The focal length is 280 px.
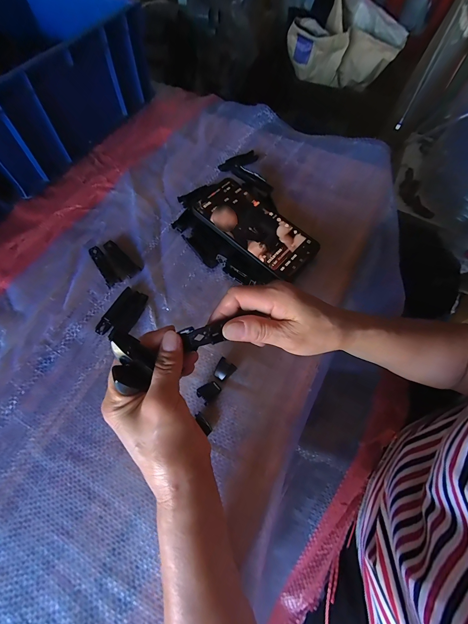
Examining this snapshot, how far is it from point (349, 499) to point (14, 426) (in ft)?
1.246

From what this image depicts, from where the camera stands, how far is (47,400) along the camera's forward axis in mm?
287

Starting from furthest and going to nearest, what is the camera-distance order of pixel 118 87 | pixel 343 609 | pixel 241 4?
pixel 241 4, pixel 118 87, pixel 343 609

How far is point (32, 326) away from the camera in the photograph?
1.054 ft

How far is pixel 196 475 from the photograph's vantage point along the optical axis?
0.632 feet

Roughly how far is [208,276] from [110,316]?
12.7 centimetres

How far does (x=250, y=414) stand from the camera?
279 millimetres

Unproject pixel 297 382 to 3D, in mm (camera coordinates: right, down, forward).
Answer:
(68, 76, 296)

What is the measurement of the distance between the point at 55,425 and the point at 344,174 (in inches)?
20.03

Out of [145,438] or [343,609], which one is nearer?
[145,438]

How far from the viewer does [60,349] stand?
31.1 centimetres

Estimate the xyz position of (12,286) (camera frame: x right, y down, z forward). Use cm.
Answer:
(-27.7, -3.2, 34.4)

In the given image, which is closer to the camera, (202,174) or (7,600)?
(7,600)

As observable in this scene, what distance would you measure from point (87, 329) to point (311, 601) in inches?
15.61

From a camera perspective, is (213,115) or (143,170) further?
(213,115)

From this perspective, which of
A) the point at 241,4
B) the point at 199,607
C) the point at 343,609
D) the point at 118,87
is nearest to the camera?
the point at 199,607

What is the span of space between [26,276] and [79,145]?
0.765 ft

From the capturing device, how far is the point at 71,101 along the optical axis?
1.296 feet

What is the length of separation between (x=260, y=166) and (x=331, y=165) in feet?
0.371

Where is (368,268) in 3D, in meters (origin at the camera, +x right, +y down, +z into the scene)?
(0.203, -0.066, 0.416)

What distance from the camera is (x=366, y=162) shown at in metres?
0.441

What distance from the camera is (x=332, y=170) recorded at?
0.440 metres

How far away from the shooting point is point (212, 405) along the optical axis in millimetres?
285
